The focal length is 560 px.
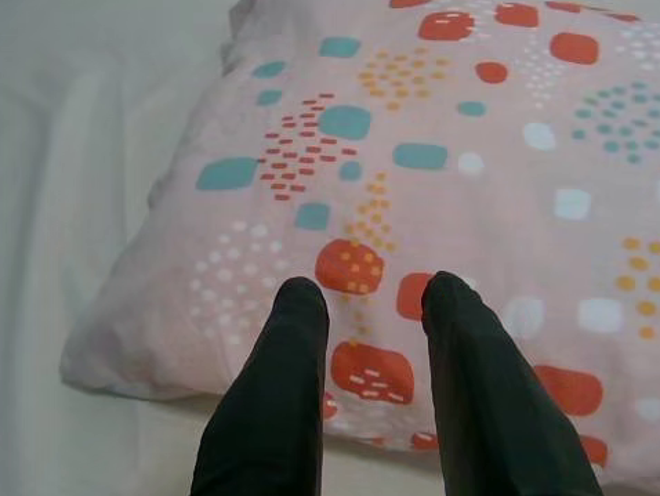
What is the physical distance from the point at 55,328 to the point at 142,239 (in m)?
0.16

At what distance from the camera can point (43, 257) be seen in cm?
49.0

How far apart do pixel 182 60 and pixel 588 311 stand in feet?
1.68

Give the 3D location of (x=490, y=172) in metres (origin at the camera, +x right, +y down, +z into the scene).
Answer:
(0.085, -0.040, 0.296)

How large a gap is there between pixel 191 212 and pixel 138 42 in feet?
1.38

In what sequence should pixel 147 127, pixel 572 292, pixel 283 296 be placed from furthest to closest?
pixel 147 127 > pixel 572 292 > pixel 283 296

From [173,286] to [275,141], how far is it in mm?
102

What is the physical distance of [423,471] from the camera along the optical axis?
0.35 metres

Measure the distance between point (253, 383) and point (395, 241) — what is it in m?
0.23

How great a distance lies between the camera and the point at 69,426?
1.316ft

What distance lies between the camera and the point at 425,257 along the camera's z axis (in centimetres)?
28.8

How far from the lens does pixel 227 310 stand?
1.021 feet

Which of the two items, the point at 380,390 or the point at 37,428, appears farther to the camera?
the point at 37,428

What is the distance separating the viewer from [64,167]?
1.799ft

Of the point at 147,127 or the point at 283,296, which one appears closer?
the point at 283,296

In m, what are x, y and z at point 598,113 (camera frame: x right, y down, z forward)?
(0.148, -0.074, 0.308)

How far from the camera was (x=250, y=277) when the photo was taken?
12.17 inches

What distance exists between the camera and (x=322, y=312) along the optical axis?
0.10 metres

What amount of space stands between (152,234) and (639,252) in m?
0.27

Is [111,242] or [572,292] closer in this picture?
[572,292]

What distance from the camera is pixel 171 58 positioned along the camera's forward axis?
0.62m

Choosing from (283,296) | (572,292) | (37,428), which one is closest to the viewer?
(283,296)

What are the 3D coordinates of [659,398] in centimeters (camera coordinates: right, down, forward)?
(15.1, 6.9, 25.8)
